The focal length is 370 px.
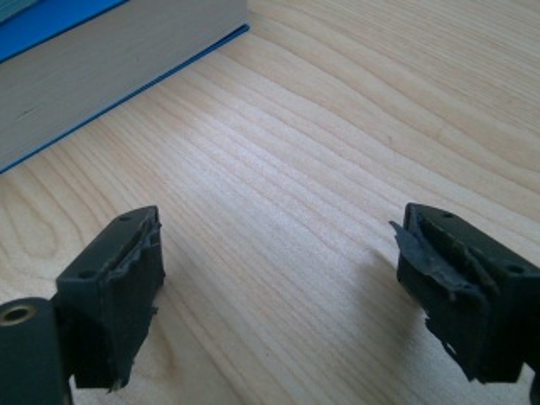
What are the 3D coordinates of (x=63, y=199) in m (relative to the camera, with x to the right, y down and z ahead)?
(-0.067, -0.001, 0.114)

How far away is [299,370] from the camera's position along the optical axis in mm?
93

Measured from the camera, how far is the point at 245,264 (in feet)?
0.351

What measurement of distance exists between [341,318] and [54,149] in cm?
11.0

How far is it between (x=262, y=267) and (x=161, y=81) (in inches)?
3.40

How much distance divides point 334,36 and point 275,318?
0.124 m

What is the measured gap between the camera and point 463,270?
71mm

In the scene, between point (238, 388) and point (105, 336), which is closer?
point (105, 336)

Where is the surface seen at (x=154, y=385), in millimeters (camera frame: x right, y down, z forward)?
(-29, 46, 90)

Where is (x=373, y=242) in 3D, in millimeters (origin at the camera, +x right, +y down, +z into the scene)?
(31, 12, 113)

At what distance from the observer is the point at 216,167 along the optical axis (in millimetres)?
123

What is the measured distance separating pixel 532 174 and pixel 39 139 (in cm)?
16.8

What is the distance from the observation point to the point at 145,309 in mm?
76

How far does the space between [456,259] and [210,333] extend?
2.44 inches

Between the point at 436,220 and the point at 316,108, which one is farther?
the point at 316,108

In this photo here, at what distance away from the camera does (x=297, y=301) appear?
0.102 meters

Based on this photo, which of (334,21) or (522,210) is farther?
(334,21)

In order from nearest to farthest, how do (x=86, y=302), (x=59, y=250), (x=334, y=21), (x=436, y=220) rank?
(x=86, y=302)
(x=436, y=220)
(x=59, y=250)
(x=334, y=21)

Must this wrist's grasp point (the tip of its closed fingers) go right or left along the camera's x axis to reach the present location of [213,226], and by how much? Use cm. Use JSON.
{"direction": "left", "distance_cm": 2.0}

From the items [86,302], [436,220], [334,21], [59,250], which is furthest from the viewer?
[334,21]

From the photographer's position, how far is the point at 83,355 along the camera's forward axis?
0.061m

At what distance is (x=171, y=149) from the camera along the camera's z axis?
0.415ft

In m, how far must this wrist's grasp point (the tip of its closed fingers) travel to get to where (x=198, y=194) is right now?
0.028

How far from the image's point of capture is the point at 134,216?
0.082 meters

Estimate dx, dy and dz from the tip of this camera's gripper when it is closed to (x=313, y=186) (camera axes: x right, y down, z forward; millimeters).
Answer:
(11, -12, 9)

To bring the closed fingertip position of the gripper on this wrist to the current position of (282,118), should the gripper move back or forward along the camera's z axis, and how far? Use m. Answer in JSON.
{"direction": "forward", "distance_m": 0.023}

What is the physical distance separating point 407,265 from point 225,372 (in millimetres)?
52
